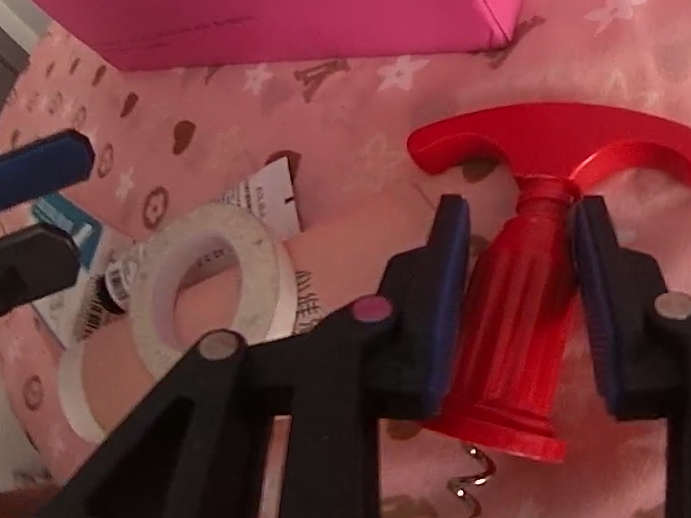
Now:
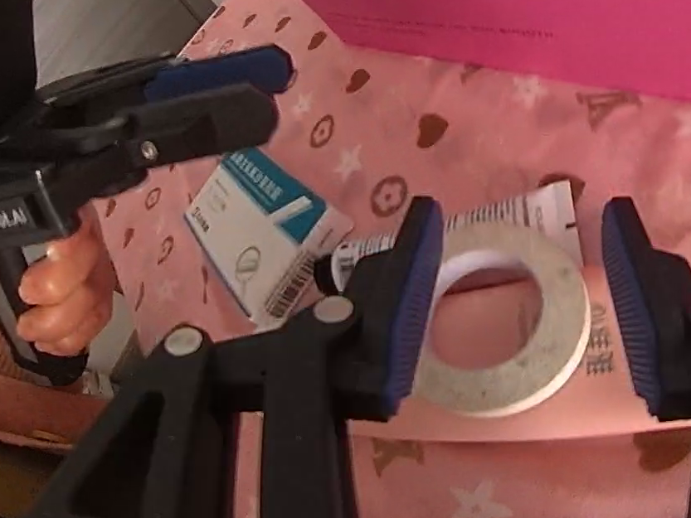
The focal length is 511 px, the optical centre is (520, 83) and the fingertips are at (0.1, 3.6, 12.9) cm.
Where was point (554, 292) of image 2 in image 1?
[252, 264]
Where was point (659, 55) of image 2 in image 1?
[350, 15]
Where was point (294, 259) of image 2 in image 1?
[87, 286]
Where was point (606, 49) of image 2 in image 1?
[299, 15]
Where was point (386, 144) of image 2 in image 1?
[151, 158]
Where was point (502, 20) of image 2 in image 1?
[213, 13]
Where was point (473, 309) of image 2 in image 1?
[203, 297]
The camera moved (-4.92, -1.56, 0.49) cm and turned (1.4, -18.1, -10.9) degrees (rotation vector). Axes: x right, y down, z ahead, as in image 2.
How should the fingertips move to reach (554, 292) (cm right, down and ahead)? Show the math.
Same point in image 1: (252, 264)
Lens distortion: too large to triangulate
Estimated depth ≈ 12.7 cm
Right of the camera ≈ 0.9 cm
Down from the camera ≈ 5.5 cm
From the fingertips = (right, down, depth) − fingertips = (0.9, 5.5, 12.7) − (0.1, 3.6, 12.9) = (0.8, 1.9, -0.2) cm
Would the fingertips close on that exact spot? maybe
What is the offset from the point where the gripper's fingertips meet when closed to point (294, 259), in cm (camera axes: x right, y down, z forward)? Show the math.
Same point in image 1: (87, 286)
Lens distortion: too large to triangulate
Estimated depth ≈ 19.3 cm
Right of the camera ≈ -9.6 cm
Down from the camera ≈ 7.5 cm
From the fingertips = (right, down, depth) − fingertips = (-9.6, 7.5, 19.3) − (0.1, 3.6, 12.9) = (-9.7, 3.9, 6.4) cm
Would the fingertips close on that exact spot? no
